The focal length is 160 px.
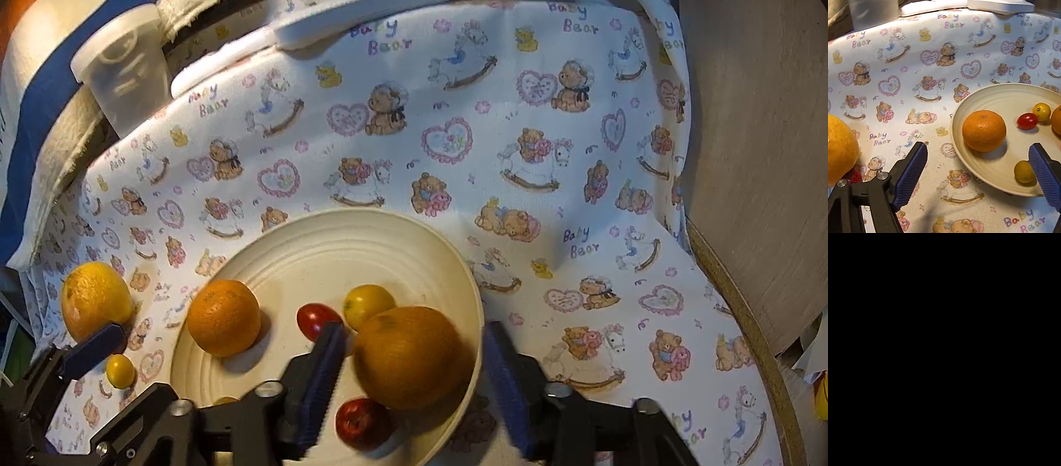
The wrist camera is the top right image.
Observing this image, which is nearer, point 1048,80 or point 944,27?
point 944,27

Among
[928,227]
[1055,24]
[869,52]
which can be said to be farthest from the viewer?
[1055,24]

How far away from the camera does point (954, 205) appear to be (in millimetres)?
138

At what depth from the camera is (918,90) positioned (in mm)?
241

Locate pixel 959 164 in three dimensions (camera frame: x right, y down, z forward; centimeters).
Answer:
(1.6, 5.5, 17.5)

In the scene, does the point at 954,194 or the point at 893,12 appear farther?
the point at 893,12

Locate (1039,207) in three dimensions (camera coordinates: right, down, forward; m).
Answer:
(0.088, 0.094, 0.117)

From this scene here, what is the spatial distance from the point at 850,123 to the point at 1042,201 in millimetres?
288

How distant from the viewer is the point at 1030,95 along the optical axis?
23.2 cm

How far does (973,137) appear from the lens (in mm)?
158

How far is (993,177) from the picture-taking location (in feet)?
0.483

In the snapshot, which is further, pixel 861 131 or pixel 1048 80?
pixel 1048 80

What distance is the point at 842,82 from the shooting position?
199mm

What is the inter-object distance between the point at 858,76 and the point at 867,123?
76 millimetres

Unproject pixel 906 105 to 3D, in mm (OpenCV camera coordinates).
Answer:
(-61, -17, 246)

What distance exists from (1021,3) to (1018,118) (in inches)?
7.40

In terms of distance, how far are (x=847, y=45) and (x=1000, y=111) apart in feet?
0.797

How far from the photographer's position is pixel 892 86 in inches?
8.94

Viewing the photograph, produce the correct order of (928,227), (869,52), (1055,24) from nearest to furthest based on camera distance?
1. (928,227)
2. (869,52)
3. (1055,24)

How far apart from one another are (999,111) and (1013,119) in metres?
0.026

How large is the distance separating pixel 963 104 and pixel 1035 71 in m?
0.176

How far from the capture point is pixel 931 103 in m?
0.252

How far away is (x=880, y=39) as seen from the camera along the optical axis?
0.179 m
